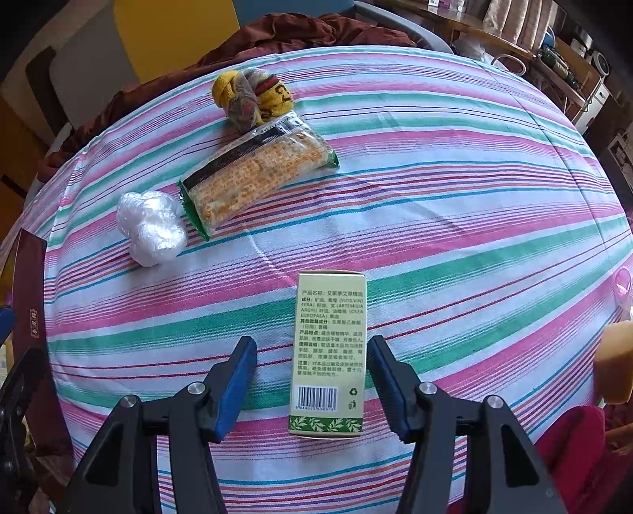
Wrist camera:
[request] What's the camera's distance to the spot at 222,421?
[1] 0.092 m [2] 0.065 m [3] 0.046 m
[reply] [2] 0.065 m
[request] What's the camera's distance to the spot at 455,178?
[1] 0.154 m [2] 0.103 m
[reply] [1] 0.154 m
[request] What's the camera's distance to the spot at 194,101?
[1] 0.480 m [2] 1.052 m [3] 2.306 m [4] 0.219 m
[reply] [4] 0.219 m
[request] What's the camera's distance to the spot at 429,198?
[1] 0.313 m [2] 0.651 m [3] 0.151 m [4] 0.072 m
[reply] [3] 0.151 m
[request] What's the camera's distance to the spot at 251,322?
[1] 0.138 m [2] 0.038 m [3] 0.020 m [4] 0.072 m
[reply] [1] 0.138 m
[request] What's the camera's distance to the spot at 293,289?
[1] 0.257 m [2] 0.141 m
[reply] [2] 0.141 m
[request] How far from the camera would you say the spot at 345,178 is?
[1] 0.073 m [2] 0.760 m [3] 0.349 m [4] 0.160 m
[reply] [4] 0.160 m
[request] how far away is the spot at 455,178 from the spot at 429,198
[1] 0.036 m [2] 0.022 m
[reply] [1] 0.036 m
